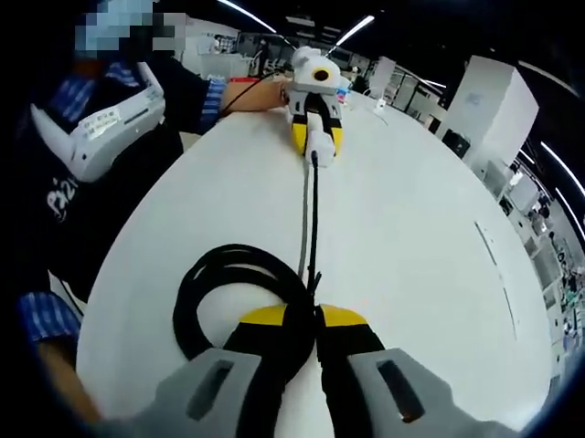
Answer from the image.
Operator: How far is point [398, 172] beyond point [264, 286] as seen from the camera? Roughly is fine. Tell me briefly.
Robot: Approximately 198mm.
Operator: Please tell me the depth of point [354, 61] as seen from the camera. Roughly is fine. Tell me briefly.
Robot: Estimated at 4624mm.
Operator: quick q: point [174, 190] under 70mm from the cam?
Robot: No
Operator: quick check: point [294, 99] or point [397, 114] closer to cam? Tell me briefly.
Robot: point [294, 99]
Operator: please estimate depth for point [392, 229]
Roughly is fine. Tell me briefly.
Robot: It's about 207mm away.
